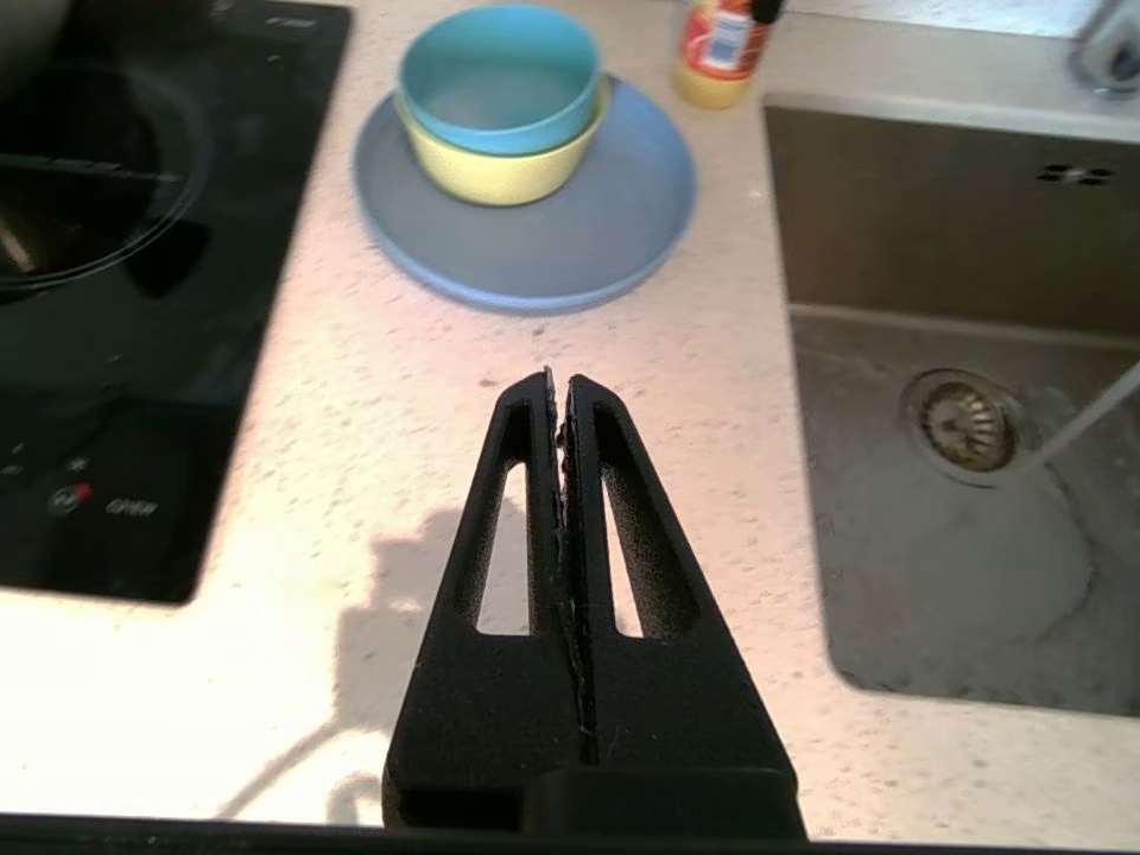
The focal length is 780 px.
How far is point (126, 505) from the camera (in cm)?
36.3
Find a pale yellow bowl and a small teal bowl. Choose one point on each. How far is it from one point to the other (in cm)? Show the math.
Pale yellow bowl: pixel (492, 179), depth ≈ 43.0 cm
Small teal bowl: pixel (502, 63), depth ≈ 45.0 cm
Difference across the image ≈ 7.5 cm
Depth difference = 45.0 − 43.0 = 2.0 cm
Distance = √(difference across the image² + depth difference²) = √(7.5² + 2.0²) = 7.8 cm
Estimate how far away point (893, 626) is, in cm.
60.0
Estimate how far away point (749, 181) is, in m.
0.497
